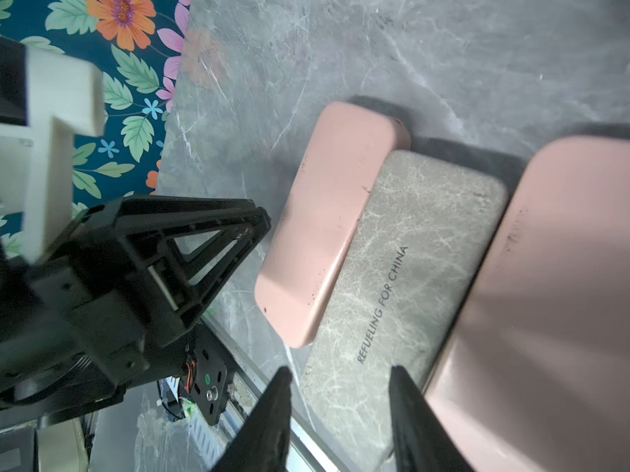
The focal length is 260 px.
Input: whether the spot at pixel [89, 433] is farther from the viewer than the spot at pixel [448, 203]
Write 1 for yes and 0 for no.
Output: 1
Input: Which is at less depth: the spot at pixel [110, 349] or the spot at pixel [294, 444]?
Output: The spot at pixel [110, 349]
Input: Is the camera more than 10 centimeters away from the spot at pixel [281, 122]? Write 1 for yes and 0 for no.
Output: 1
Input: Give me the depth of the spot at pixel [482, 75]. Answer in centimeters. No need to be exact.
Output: 15 centimeters
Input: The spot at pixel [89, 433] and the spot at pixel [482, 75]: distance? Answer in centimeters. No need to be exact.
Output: 90 centimeters
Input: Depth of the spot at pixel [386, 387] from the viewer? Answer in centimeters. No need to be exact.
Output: 14 centimeters
